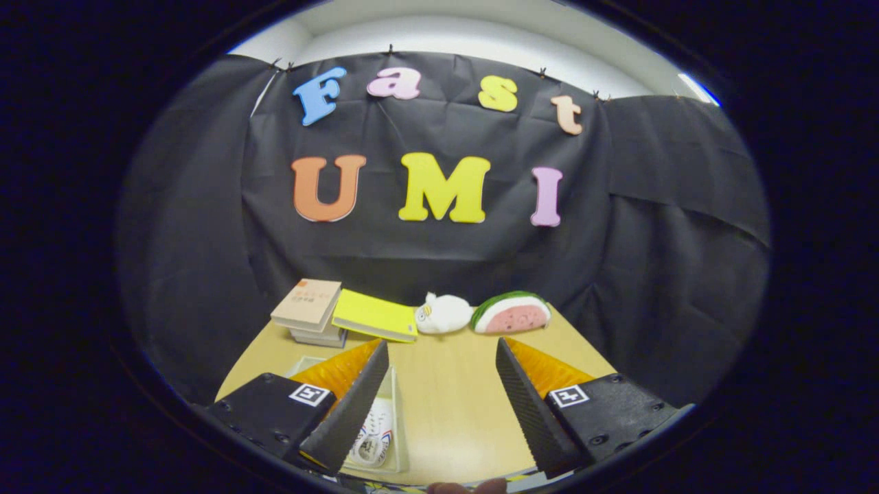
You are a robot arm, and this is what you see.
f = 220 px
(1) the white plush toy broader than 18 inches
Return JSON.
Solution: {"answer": false}
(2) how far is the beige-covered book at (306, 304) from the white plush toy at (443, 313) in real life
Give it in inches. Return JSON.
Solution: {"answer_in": 16.5}
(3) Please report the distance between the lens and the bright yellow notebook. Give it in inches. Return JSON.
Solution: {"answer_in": 24.0}
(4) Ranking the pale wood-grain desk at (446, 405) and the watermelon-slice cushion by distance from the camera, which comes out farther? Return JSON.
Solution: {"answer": "watermelon-slice cushion"}
